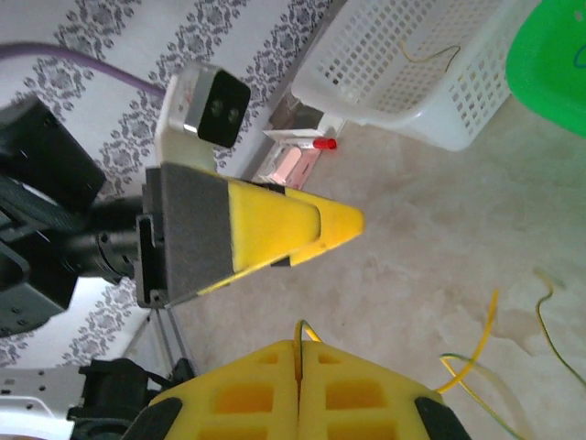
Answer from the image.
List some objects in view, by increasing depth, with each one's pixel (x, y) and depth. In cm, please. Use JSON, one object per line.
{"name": "green plastic bowl", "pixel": [546, 67], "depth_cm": 23.5}
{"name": "white plastic basket", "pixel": [430, 71], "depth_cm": 43.6}
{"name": "red marker", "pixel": [304, 143], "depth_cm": 56.3}
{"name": "pink eraser", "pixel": [288, 159], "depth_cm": 56.6}
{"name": "small white box", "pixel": [290, 118], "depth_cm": 58.8}

